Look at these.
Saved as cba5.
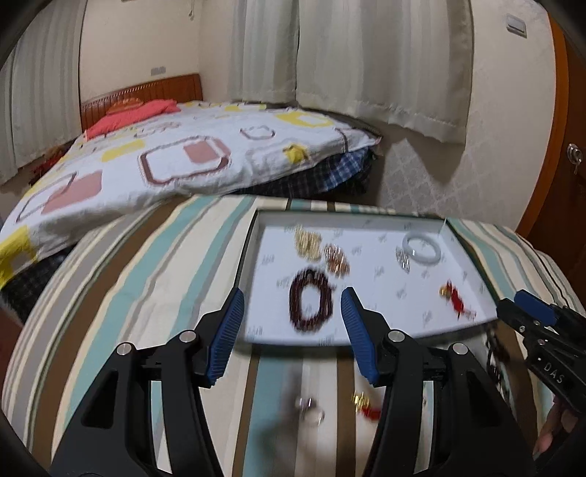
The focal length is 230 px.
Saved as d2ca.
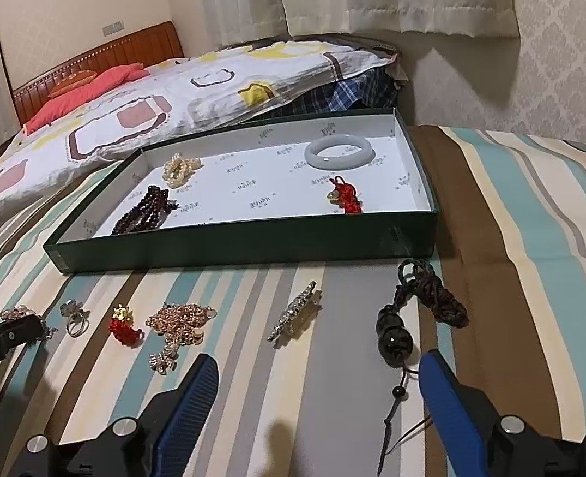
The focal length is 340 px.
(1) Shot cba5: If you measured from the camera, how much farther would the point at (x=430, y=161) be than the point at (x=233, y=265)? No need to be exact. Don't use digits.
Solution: forty-seven centimetres
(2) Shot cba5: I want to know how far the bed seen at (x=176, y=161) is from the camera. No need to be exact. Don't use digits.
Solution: fifty-three centimetres
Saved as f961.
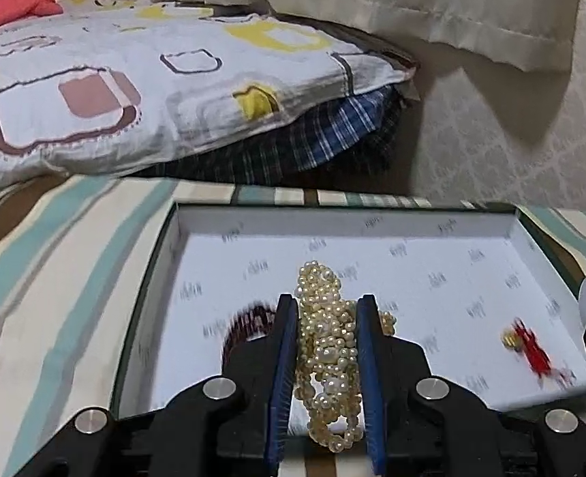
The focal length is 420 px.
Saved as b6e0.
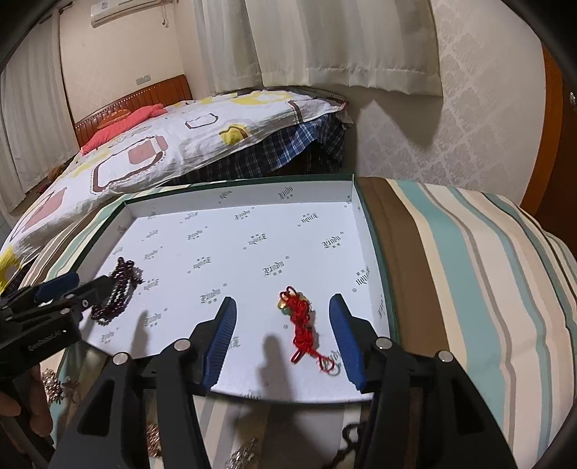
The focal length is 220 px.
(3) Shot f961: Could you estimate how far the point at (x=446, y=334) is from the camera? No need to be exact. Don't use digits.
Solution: twenty-nine centimetres
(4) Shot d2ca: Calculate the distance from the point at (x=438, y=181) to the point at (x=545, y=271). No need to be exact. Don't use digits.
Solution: thirteen centimetres
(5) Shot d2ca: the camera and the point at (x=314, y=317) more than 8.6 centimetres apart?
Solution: yes
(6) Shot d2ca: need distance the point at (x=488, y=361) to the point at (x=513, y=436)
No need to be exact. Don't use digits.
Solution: nine centimetres
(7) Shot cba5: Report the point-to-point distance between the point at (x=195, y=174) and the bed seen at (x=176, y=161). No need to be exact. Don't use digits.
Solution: eight centimetres
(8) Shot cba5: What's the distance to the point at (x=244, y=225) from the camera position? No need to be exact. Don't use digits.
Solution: thirty-six centimetres
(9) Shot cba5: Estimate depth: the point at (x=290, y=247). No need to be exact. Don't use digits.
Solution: thirty-two centimetres
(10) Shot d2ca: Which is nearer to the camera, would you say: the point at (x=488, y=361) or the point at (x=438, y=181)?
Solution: the point at (x=488, y=361)
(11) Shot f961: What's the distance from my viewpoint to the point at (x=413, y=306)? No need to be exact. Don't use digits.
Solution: thirty-one centimetres
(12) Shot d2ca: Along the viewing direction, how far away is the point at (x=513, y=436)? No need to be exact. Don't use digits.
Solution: six centimetres
